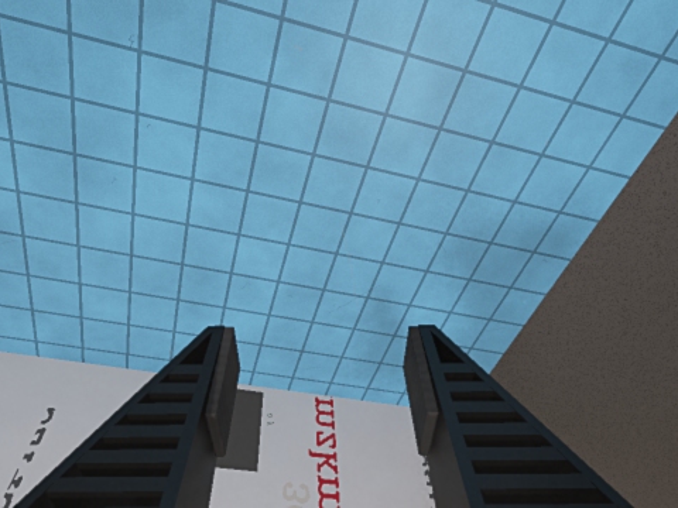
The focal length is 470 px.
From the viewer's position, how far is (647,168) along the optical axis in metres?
1.255

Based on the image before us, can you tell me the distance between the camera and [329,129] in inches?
10.20

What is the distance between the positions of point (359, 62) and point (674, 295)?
169.2 centimetres

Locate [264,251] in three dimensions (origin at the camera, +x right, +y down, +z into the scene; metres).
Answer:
(-0.048, -0.001, 0.305)

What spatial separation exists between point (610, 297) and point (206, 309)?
1531 mm

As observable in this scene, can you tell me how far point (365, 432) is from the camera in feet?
1.249

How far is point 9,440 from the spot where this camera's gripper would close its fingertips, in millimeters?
292

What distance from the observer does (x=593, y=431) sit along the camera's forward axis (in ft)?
6.506

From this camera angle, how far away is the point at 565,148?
276 millimetres

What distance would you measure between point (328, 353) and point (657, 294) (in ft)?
5.075

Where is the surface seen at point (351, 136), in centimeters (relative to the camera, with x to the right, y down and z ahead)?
(0.6, -6.5, 26.2)

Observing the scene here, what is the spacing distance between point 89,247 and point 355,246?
16.9cm

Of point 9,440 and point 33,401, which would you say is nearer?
point 9,440

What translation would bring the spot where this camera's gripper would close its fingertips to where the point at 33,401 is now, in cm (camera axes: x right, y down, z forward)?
(-20.8, 8.0, 20.6)

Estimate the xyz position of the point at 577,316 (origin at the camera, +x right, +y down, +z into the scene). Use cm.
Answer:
(77.6, 20.5, 157.0)

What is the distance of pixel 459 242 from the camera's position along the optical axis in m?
0.311

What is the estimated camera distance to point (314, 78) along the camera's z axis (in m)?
0.242

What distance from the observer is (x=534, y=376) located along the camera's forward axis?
1.742 meters

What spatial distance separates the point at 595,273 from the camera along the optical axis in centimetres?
146.1

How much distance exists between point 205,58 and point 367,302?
0.622ft

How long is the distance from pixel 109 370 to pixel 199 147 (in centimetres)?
20.3
